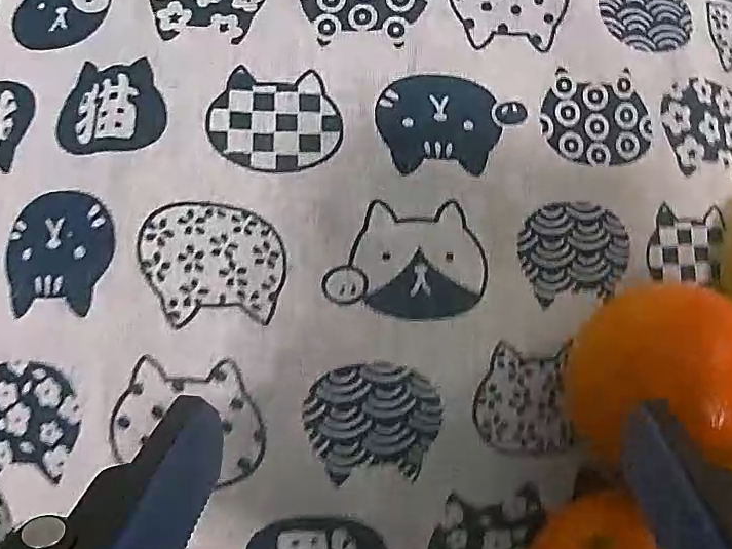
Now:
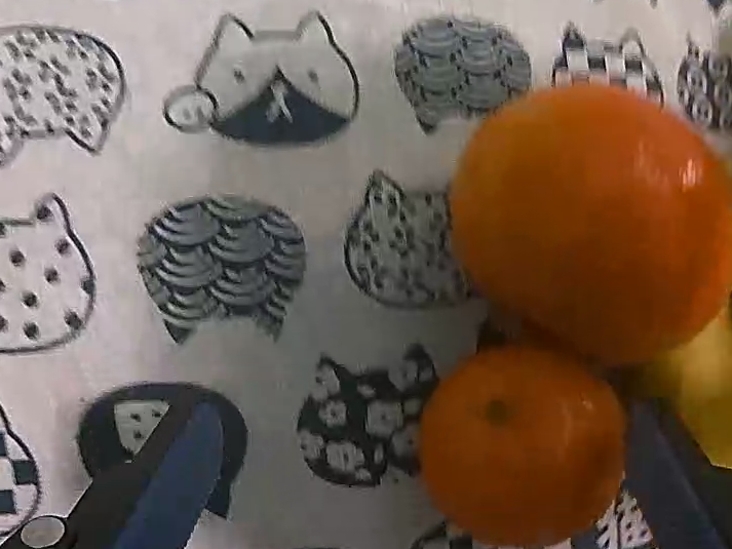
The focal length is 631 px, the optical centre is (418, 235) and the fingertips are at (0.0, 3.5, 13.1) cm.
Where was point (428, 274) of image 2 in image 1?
[539, 426]
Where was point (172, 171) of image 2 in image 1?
[331, 341]
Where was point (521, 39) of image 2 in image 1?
[622, 219]
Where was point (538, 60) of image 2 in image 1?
[636, 238]
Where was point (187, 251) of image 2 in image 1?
[344, 410]
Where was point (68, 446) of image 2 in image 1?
out of view
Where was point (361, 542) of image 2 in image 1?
out of view
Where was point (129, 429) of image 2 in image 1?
out of view
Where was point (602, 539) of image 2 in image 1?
out of view
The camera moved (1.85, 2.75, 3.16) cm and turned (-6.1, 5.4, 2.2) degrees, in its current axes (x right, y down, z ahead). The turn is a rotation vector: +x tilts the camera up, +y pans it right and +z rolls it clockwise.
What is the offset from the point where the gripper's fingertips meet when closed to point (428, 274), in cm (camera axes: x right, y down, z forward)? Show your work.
Match in image 1: (539, 426)
Lens distortion: too large to triangulate
Estimated depth ≈ 16.1 cm
Right of the camera = (x − centre x) × depth / focal length = (428 − 418) × 16.1 / 631 = 0.3 cm
Down from the camera = (y − centre y) × depth / focal length = (274 − 235) × 16.1 / 631 = 1.0 cm
From the fingertips = (right, down, depth) − fingertips = (0.3, 1.0, 16.1) − (0.0, 3.5, 13.1) = (0.3, -2.5, 3.0) cm
Between the fingers? no
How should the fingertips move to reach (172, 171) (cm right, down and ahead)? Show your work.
Match in image 1: (331, 341)
Lens distortion: large, but it mostly cancels out here
Without the rotation = (331, 341) rotated by (6.1, -5.4, -2.2) degrees = (274, 278)
Shift in y = 278 − 171 = 107 px
Pixels from centre = 278 − 235 = 43 px
Depth = (focal length × move down − pixels from centre × move ahead) / shift = (631 × 2.75 − 43 × 3.16) / 107 = (1735.25 − 135.88) / 107 = 1599.37 / 107 = 14.9 cm
Right of the camera ≈ -6.2 cm
Down from the camera ≈ -1.6 cm
From the fingertips = (right, down, depth) − fingertips = (-6.2, -1.6, 14.9) − (0.0, 3.5, 13.1) = (-6.2, -5.1, 1.8) cm
Between the fingers? no
